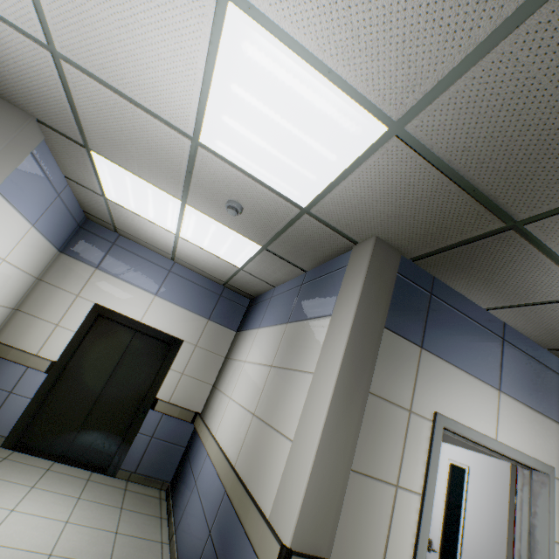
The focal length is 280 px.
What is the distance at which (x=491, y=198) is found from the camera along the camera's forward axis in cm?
163

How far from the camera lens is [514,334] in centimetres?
282

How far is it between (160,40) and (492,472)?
14.9ft

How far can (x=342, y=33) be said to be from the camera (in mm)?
1193

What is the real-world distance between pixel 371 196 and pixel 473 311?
5.40 feet

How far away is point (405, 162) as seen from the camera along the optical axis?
1.63 metres

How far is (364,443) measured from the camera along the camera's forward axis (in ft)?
6.24

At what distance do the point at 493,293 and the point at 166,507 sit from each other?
476 cm

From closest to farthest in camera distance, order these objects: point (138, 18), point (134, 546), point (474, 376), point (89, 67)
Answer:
point (138, 18)
point (89, 67)
point (474, 376)
point (134, 546)

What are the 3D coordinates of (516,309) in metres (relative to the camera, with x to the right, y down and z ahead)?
(2.15, 0.27, 2.53)

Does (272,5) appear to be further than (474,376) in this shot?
No

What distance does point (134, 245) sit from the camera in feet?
15.9

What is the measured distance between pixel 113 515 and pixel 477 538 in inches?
153

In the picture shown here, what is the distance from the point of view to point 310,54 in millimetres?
1320

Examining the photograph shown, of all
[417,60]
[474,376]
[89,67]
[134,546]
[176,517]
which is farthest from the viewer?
[176,517]

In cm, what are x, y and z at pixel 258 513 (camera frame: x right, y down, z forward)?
(-14, 158, 189)

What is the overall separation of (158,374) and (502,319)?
469cm

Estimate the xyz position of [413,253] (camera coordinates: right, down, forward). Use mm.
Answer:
(1128, -217, 2352)

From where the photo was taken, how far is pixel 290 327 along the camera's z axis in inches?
120

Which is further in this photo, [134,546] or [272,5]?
[134,546]

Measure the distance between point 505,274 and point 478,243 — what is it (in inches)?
17.7

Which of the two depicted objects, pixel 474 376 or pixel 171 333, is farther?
pixel 171 333

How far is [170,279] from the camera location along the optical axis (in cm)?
498
